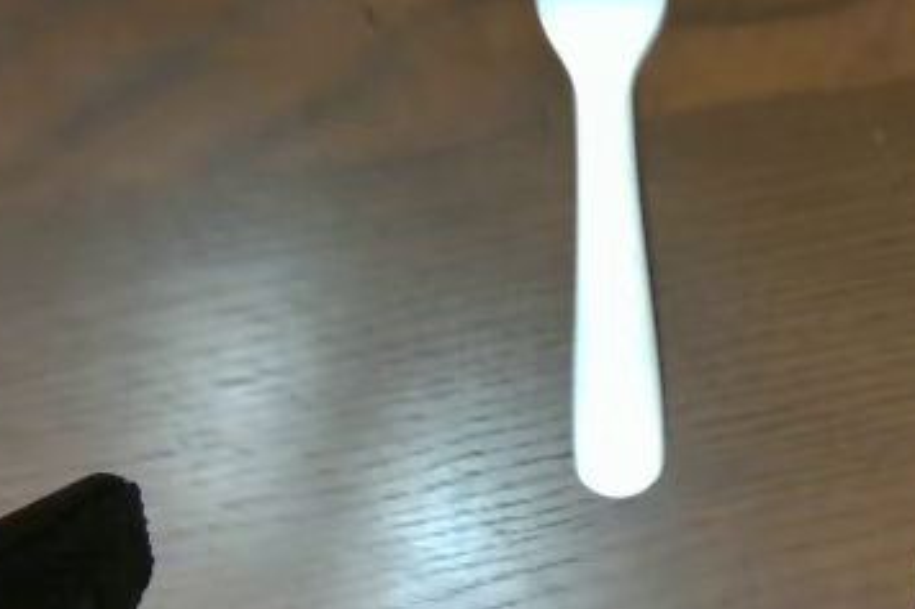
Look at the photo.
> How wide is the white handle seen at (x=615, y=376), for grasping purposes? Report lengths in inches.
Probably around 0.7 inches.
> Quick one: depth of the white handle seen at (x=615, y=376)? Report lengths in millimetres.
Looks like 200 millimetres.
